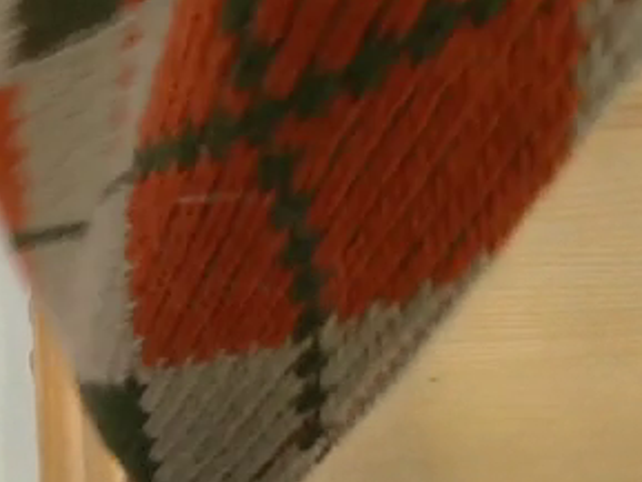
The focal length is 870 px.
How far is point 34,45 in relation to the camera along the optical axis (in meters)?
0.097

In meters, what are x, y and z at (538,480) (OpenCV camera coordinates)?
(0.095, 0.106, 0.388)

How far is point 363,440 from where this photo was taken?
1.240 feet

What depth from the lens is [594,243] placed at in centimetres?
44.8

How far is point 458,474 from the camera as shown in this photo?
0.381 m

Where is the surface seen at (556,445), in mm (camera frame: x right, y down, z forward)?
(104, 92, 398)

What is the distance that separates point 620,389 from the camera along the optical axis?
1.368ft

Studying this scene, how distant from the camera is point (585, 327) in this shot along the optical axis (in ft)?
1.400

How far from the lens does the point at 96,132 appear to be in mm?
96

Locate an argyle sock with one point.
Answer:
[321, 149]

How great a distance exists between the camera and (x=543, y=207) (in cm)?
45.1
